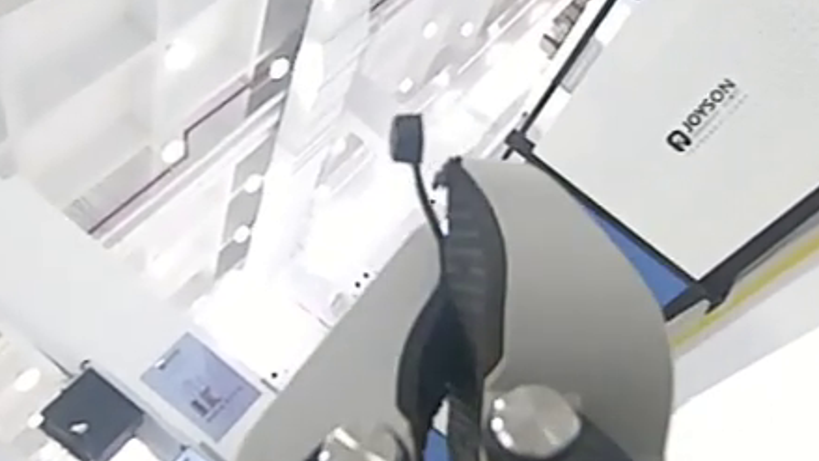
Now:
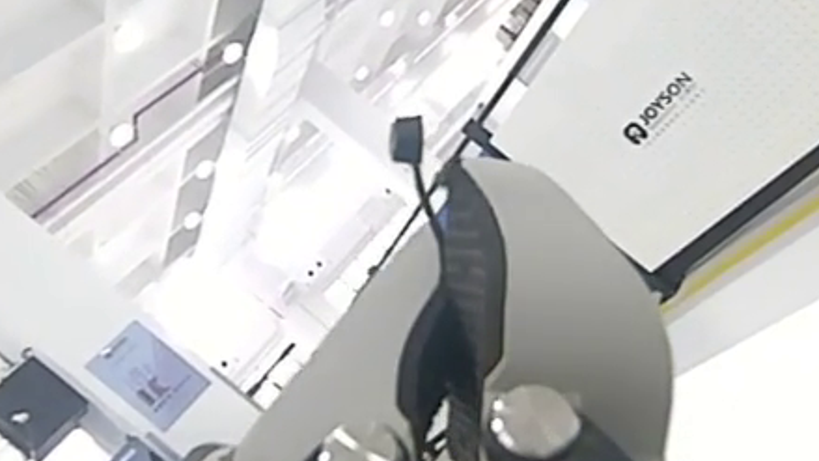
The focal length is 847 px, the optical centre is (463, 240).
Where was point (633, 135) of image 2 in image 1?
[677, 142]
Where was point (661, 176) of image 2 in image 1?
[706, 182]
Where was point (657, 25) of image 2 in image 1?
[701, 30]
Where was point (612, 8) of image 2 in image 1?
[655, 14]
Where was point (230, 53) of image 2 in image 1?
[276, 68]
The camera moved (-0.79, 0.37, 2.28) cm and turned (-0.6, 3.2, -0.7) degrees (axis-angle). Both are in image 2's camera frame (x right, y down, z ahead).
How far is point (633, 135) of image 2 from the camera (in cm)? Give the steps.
In image 1: (677, 142)
Lens distortion: small
Corrected for the turn = (677, 142) rotated by (0.6, -3.2, 0.7) degrees = (629, 137)
Parallax in x = 629 − 633 = -4 px, too small to triangulate
Estimated depth ≈ 296.1 cm
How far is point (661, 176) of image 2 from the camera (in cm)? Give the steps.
In image 1: (706, 182)
Lens distortion: small
Corrected for the turn = (706, 182) rotated by (0.6, -3.2, 0.7) degrees = (656, 177)
Parallax in x = 656 − 661 = -5 px, too small to triangulate
Estimated depth ≈ 300.9 cm
